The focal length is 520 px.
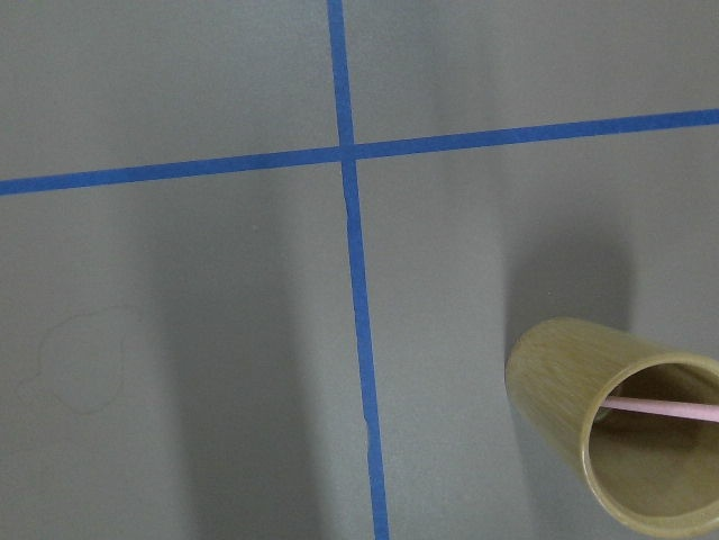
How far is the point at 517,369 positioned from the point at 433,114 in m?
0.176

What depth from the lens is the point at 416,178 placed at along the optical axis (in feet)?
1.153

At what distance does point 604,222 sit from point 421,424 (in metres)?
0.185

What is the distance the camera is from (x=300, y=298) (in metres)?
0.357

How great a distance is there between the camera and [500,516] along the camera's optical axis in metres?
0.359

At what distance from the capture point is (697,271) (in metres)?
0.349

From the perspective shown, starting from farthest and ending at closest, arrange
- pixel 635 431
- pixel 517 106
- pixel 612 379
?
pixel 517 106, pixel 635 431, pixel 612 379

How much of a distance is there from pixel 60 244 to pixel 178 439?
0.158 meters

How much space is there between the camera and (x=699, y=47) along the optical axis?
34.3 centimetres

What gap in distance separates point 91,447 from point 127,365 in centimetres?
6.5

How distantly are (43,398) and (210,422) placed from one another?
0.395ft

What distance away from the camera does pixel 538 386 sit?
0.287 m

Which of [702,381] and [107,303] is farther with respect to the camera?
[107,303]

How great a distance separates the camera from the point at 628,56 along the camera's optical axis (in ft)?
1.129

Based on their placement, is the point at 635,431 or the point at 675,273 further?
the point at 675,273

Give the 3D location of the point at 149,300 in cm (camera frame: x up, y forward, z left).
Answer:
(-2.3, 36.0, 14.6)

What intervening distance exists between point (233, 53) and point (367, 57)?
91 mm

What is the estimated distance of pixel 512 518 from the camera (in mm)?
359

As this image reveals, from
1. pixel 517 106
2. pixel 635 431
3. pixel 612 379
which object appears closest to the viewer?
pixel 612 379

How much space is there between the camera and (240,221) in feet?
1.168

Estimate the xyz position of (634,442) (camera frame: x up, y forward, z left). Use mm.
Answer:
(-100, 296, -156)

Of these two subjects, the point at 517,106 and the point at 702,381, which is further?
the point at 517,106

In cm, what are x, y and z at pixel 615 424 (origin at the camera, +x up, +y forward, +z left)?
(-9.7, 32.4, -15.8)
